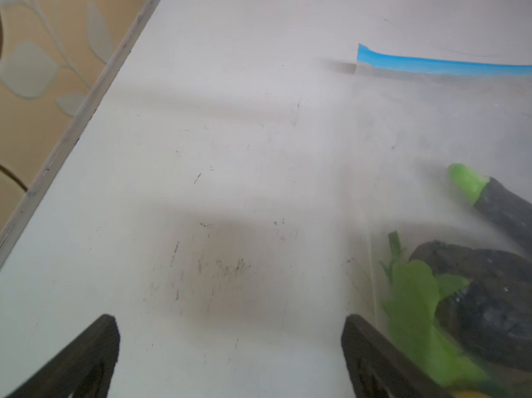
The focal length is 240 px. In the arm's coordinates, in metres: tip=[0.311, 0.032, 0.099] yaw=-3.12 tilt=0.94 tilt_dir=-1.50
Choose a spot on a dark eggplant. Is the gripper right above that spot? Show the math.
Dark eggplant: pixel (507, 318)
Spot straight below the gripper: (238, 327)
Offset right in the picture ~ 0.143 m
Offset up in the picture ~ 0.002 m
Picture right, in the arm's axes = (cos(yaw), sin(yaw)) = (cos(-3.12), sin(-3.12)) = (-1.000, -0.022)
Picture up, in the arm's axes = (-sin(yaw), cos(yaw)) = (0.022, -1.000)
Move = offset right * picture right + offset up * picture up = 0.143 * (-1.000, -0.022) + 0.002 * (0.022, -1.000) = (-0.143, -0.005) m
Goal = tip + move = (0.311, 0.032) + (-0.143, -0.005) = (0.168, 0.027) m
Distance to move = sqrt((-0.143)**2 + (-0.005)**2) = 0.143 m
Lined up (within 0.02 m)? 0.143 >= 0.02, so no
